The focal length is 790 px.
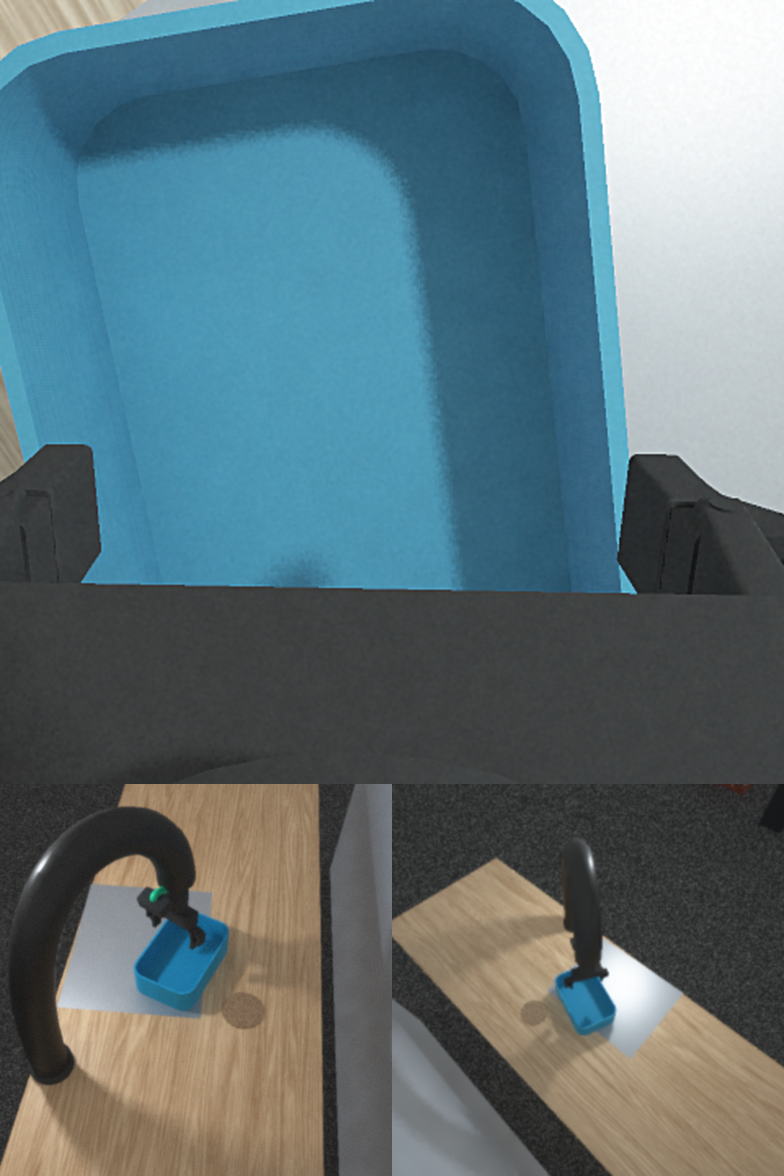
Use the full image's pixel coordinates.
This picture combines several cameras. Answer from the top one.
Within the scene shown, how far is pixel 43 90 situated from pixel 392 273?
10.8cm

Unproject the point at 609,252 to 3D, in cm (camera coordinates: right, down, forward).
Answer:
(4.9, -3.2, 18.2)

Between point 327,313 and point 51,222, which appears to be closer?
point 51,222

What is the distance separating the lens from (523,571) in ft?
0.87

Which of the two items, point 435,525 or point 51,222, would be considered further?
point 435,525

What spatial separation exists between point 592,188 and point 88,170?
14.9 centimetres

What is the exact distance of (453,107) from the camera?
23.4 centimetres

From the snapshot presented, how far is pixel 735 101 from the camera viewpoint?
9.39 inches

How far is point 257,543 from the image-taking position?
262 millimetres

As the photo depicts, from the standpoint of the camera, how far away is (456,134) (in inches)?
9.27

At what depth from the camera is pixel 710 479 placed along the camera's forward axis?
0.26m

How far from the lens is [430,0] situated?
0.18m

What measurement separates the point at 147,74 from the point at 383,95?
0.07m

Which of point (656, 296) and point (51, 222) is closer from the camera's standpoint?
point (51, 222)

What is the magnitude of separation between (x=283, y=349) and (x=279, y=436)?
28mm

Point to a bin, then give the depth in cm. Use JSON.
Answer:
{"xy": [313, 291], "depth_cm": 24.5}

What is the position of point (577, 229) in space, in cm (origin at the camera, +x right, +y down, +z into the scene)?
(4.4, -3.9, 19.2)

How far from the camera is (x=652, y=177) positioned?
0.24m
